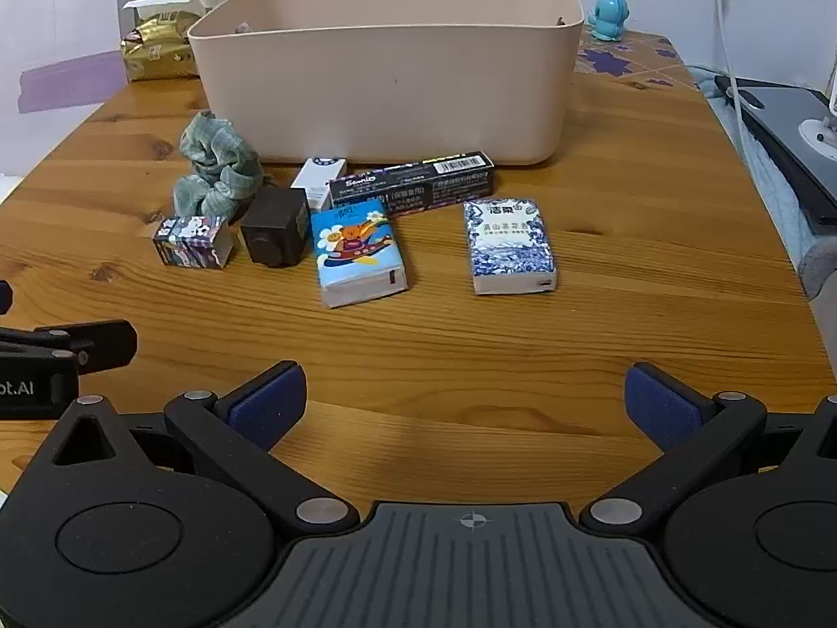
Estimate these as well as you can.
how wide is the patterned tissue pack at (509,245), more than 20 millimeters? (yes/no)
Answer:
Yes.
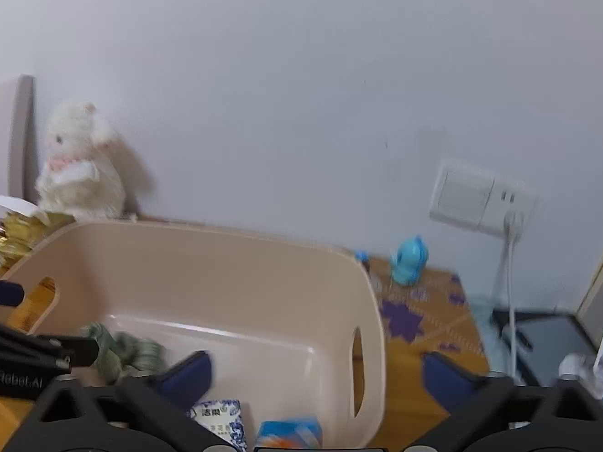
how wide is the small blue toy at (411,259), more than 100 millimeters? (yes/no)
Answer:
No.
